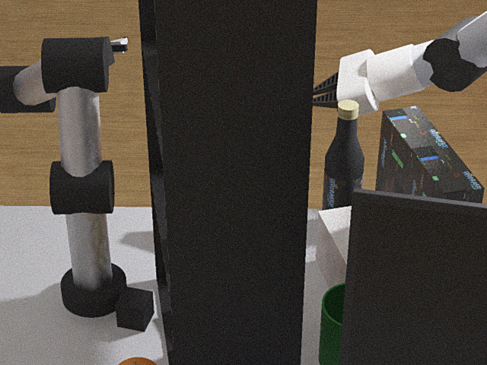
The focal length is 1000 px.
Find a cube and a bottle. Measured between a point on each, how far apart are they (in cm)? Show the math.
Cube: at (135, 309), depth ≈ 139.0 cm
Bottle: at (343, 160), depth ≈ 149.7 cm
Difference in the image plane ≈ 36.5 cm
Depth difference = 149.7 − 139.0 = 10.7 cm
Total distance = √(difference in the image plane² + depth difference²) = √(36.5² + 10.7²) = 38.0 cm
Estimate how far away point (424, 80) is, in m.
1.51
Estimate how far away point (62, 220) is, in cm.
162.3
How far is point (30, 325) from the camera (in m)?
1.42
